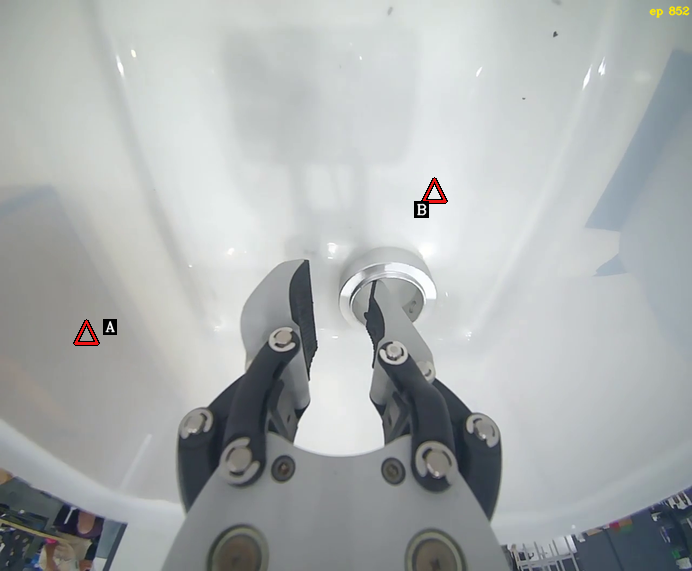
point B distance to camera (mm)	111
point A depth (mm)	134
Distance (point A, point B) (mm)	193
